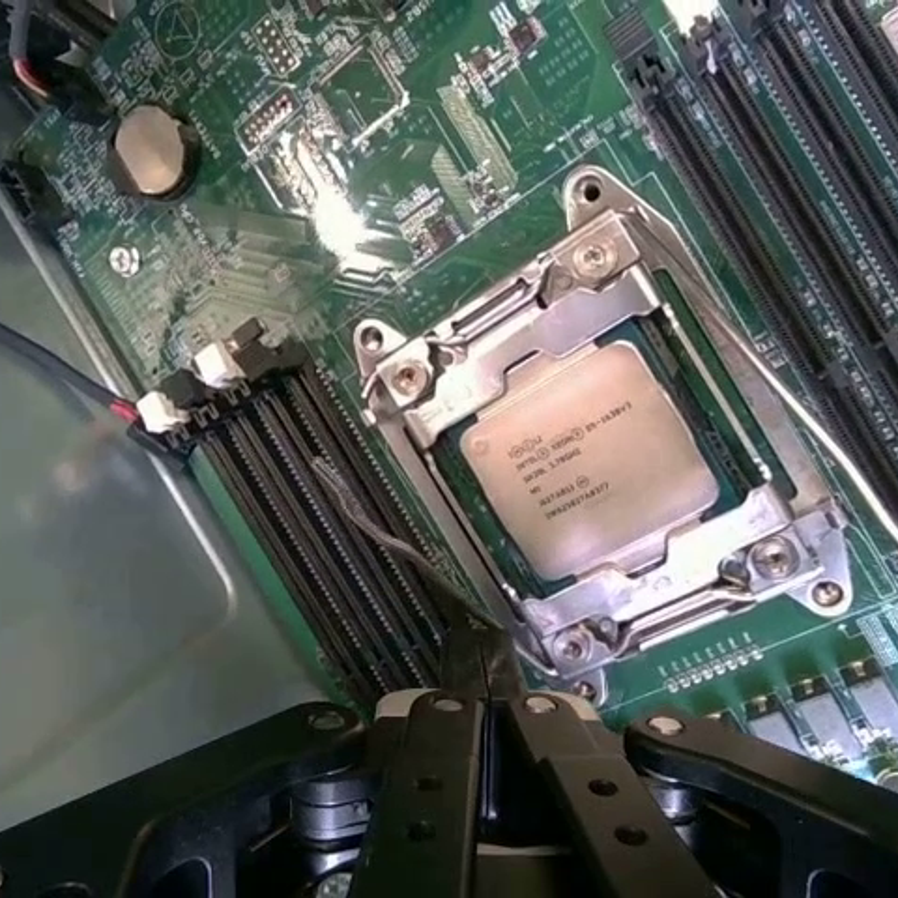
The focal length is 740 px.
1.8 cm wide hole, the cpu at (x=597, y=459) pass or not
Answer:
No.
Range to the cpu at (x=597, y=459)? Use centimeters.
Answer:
About 15.0 cm.
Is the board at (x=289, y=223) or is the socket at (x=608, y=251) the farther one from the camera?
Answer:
The board.
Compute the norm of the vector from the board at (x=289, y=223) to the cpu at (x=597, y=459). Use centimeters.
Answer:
About 8.8 cm.
